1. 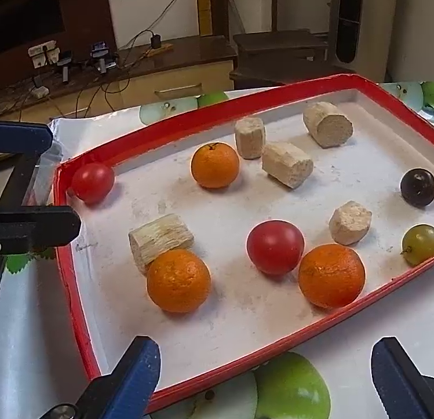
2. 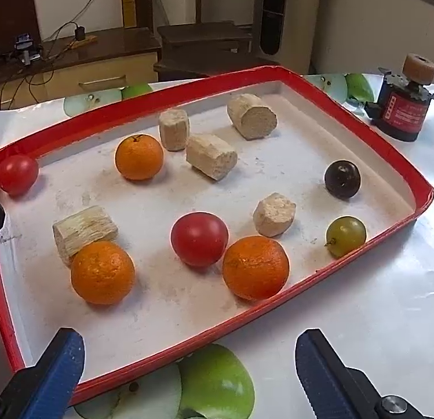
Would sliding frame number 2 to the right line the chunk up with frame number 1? Yes
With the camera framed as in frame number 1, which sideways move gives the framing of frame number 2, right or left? Right
